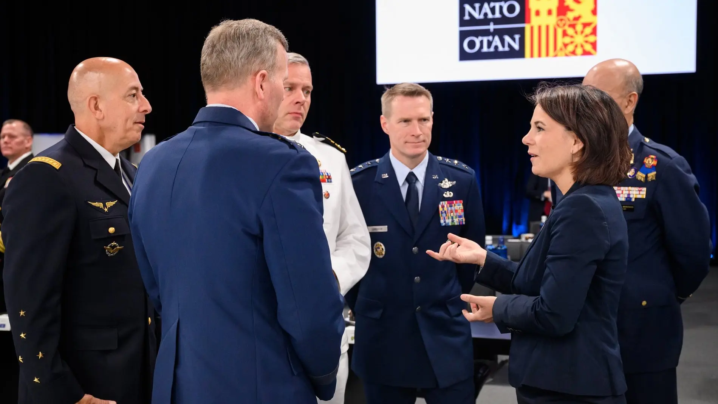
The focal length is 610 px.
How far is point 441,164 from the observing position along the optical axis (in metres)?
2.53

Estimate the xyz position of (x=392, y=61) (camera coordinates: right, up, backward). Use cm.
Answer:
(38, 160, -697)

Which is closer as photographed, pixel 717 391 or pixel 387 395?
pixel 387 395

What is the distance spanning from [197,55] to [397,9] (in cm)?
398

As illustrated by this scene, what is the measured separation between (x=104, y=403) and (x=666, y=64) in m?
6.15

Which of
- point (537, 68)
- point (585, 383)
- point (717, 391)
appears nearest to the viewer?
point (585, 383)

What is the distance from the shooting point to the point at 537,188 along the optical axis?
8.30 m

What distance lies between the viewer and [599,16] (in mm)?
6363

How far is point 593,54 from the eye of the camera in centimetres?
638

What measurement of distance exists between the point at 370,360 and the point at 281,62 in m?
1.31

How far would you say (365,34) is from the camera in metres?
9.26

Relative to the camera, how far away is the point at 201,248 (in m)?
1.29

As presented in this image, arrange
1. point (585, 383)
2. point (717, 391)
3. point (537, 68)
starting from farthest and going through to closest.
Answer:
point (537, 68) > point (717, 391) > point (585, 383)

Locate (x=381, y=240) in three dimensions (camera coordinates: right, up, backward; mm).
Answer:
(90, -153, -2400)

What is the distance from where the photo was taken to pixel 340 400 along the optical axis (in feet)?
7.16

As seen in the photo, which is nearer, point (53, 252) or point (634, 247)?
point (53, 252)

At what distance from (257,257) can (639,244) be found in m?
1.42

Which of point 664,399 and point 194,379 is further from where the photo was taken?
point 664,399

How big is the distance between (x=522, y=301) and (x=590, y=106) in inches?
21.7

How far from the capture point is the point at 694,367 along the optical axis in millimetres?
4305

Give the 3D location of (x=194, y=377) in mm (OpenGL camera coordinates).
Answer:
(-352, -374, -1305)

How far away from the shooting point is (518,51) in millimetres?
6734

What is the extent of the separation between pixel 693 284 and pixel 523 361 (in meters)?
0.88
